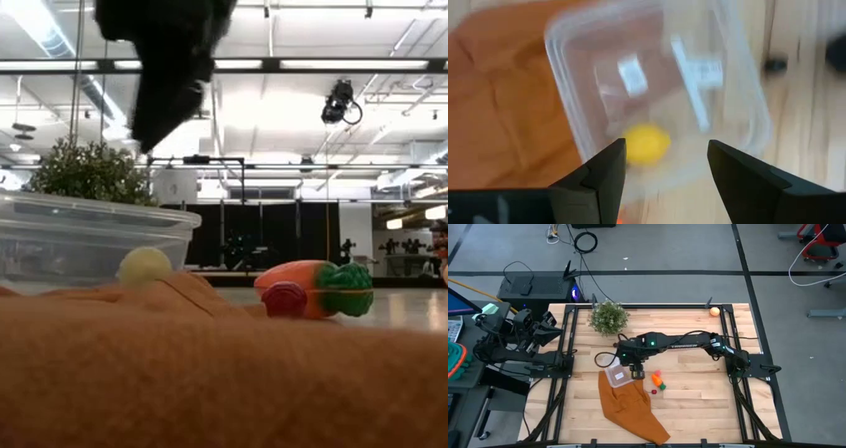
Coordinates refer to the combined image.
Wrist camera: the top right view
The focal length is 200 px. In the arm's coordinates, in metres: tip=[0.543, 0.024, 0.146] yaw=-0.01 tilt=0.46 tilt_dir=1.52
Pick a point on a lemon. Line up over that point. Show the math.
Lemon: pixel (645, 144)
Where the gripper would land: (653, 141)
Gap right in the image ≈ -0.009 m
Gap up in the image ≈ -0.003 m
Image right, in the arm's axes = (cos(yaw), sin(yaw)) = (cos(-0.01), sin(-0.01)) = (1.000, -0.010)
Image up, in the arm's axes = (-sin(yaw), cos(yaw)) = (0.010, 1.000)
Move = gap right · image right + gap up · image up = -0.009 · (1.000, -0.010) + (-0.003) · (0.010, 1.000) = (-0.009, -0.003) m
New position = tip + move = (0.543, 0.024) + (-0.009, -0.003) = (0.534, 0.021) m
Distance to move = √((-0.009)² + (-0.003)²) = 0.009 m
Lined up to begin with (within 0.02 m)? 0.009 < 0.02, so yes
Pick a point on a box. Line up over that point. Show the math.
Box: pixel (656, 93)
Where the gripper would land: (653, 141)
Gap right in the image ≈ 0.005 m
Gap up in the image ≈ 0.057 m
Image right, in the arm's axes = (cos(yaw), sin(yaw)) = (cos(-0.01), sin(-0.01)) = (1.000, -0.010)
Image up, in the arm's axes = (-sin(yaw), cos(yaw)) = (0.010, 1.000)
Move = gap right · image right + gap up · image up = 0.005 · (1.000, -0.010) + 0.057 · (0.010, 1.000) = (0.006, 0.057) m
New position = tip + move = (0.543, 0.024) + (0.006, 0.057) = (0.549, 0.081) m
Distance to move = √(0.006² + 0.057²) = 0.057 m
Lined up to begin with (within 0.02 m)? 0.057 ≥ 0.02, so no
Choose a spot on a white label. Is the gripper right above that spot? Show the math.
White label: pixel (700, 68)
Where the gripper would land: (653, 141)
Gap right in the image ≈ 0.059 m
Gap up in the image ≈ 0.088 m
Image right, in the arm's axes = (cos(yaw), sin(yaw)) = (cos(-0.01), sin(-0.01)) = (1.000, -0.010)
Image up, in the arm's axes = (-sin(yaw), cos(yaw)) = (0.010, 1.000)
Move = gap right · image right + gap up · image up = 0.059 · (1.000, -0.010) + 0.088 · (0.010, 1.000) = (0.060, 0.087) m
New position = tip + move = (0.543, 0.024) + (0.060, 0.087) = (0.603, 0.111) m
Distance to move = √(0.060² + 0.087²) = 0.106 m
Lined up (within 0.02 m)? 0.106 ≥ 0.02, so no
